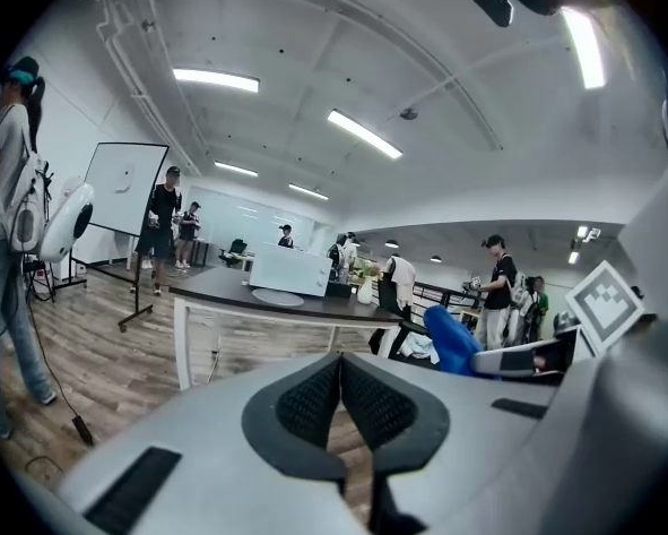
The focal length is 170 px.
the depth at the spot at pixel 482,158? 2101 mm
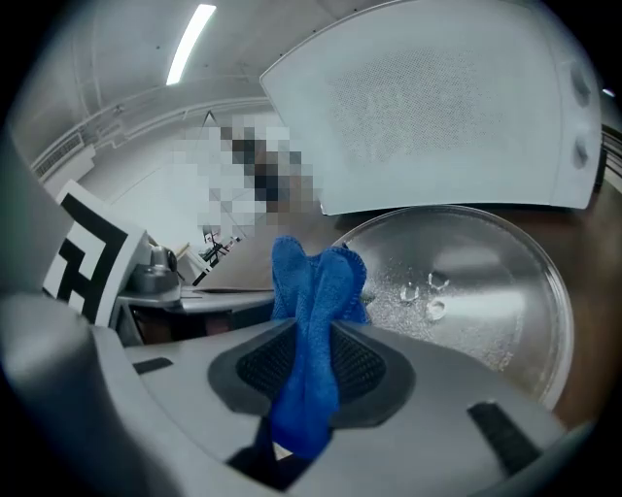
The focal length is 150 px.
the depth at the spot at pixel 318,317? 104 mm
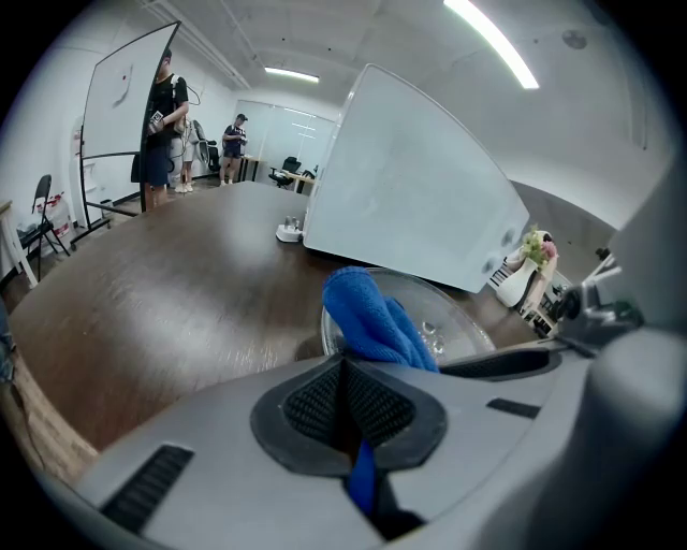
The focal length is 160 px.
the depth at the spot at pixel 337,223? 204 mm
